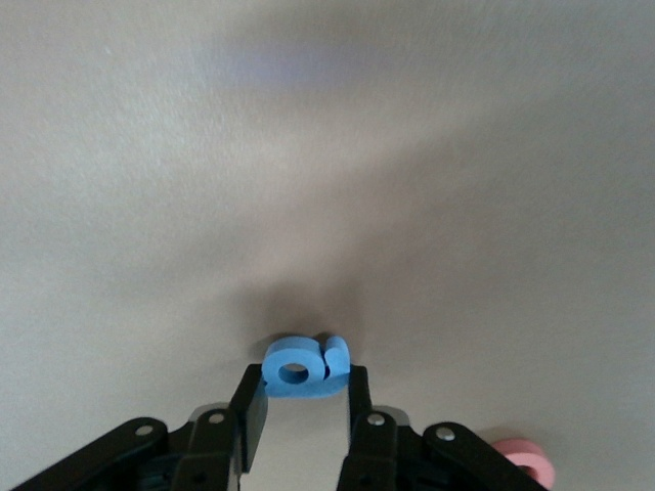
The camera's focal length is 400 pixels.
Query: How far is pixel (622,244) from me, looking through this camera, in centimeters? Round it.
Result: about 14 cm
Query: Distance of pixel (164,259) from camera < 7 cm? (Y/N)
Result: N
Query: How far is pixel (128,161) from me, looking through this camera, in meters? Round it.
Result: about 0.13 m
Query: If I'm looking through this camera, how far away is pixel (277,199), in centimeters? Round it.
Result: about 14 cm
